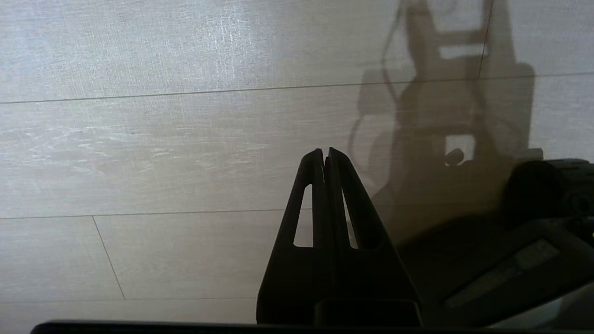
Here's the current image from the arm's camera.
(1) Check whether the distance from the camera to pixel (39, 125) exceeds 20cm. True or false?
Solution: true
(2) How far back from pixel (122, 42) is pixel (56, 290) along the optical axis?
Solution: My estimate is 19cm.
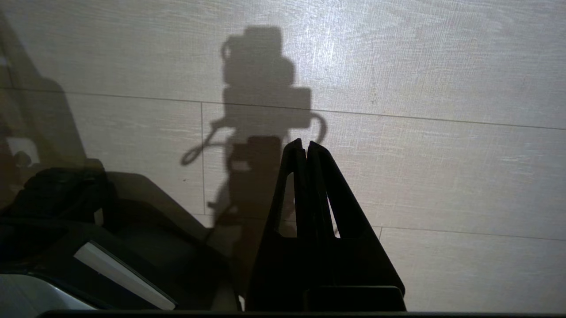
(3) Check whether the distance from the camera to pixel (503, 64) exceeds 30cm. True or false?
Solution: true
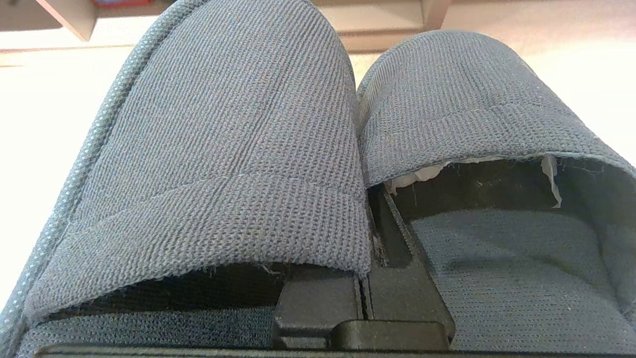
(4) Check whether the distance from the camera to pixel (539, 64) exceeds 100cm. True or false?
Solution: false
